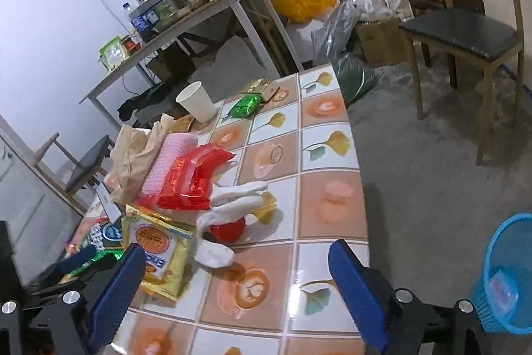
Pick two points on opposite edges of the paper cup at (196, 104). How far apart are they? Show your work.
Real size ≈ 6.2 cm
Edge pixels: (189, 113), (207, 94)
Size in pixels = √((207 - 189)² + (113 - 94)²) = 26 px
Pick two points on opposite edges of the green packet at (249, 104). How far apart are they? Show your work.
Real size ≈ 6.9 cm
Edge pixels: (235, 118), (259, 95)
Size in pixels = √((259 - 235)² + (118 - 95)²) = 33 px
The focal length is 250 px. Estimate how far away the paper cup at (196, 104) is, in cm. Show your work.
Depth = focal length × real size / size in pixels = 250 × 6.2 / 26 = 59.6 cm
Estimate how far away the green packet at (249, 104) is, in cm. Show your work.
Depth = focal length × real size / size in pixels = 250 × 6.9 / 33 = 52.3 cm
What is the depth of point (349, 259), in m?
0.091
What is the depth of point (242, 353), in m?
0.190
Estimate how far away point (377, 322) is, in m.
0.063
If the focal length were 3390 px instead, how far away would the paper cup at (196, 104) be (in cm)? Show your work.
Depth = focal length × real size / size in pixels = 3390 × 6.2 / 26 = 808.4 cm
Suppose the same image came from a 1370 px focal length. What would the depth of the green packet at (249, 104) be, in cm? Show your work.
Depth = focal length × real size / size in pixels = 1370 × 6.9 / 33 = 286.5 cm
